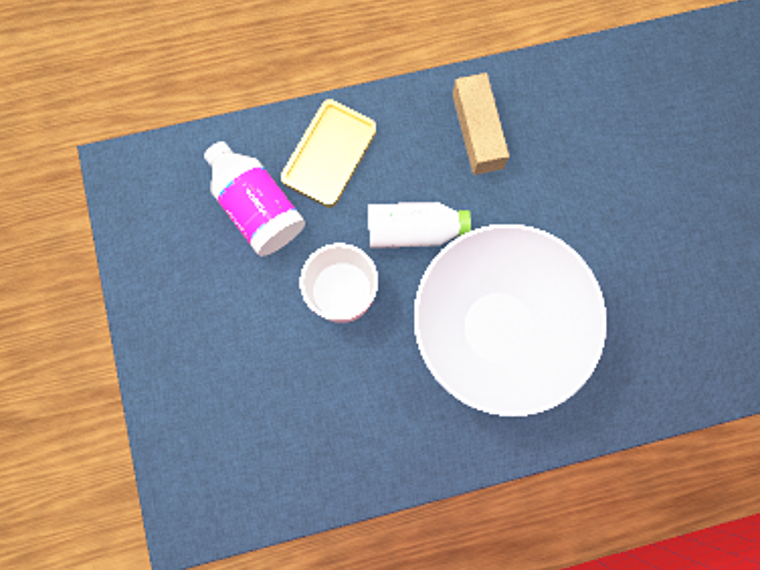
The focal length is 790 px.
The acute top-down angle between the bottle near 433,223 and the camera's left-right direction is 2 deg.
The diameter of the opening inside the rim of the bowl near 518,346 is 19.7 cm.
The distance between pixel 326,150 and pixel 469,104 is 18.2 cm.
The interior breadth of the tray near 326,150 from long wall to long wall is 6.2 cm.
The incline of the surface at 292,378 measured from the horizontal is 0 deg.
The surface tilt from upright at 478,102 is 90 deg.
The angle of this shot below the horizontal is 80 deg.
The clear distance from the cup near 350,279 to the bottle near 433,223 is 1.9 cm.
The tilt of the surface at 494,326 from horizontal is 0 deg.
